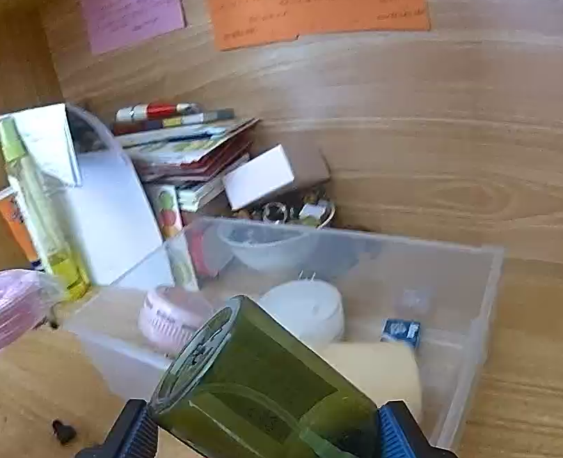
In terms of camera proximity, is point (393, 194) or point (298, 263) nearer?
point (298, 263)

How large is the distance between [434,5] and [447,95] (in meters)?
0.080

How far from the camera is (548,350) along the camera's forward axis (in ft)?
0.862

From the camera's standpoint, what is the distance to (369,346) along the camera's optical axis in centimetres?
21.7

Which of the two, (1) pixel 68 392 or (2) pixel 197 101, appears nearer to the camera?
(1) pixel 68 392

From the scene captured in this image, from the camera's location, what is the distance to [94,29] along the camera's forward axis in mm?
455

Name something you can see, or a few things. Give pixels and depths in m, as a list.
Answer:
- dark green bottle (264, 405): 0.090 m
- small bowl (264, 248): 0.358 m

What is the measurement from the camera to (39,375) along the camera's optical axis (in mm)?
331

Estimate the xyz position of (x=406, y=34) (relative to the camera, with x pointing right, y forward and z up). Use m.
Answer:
(0.106, 0.330, 0.169)

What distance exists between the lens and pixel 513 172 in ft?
1.113

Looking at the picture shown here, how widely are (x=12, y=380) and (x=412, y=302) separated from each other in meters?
0.363

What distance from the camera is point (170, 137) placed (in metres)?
0.393

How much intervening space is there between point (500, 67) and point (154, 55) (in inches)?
13.86

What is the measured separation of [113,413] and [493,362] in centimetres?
28.1

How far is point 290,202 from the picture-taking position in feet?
1.296

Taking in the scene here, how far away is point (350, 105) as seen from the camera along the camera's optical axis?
0.384 meters

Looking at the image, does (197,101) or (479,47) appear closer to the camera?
(479,47)

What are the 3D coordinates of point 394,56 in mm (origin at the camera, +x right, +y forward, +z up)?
(97, 344, 153)
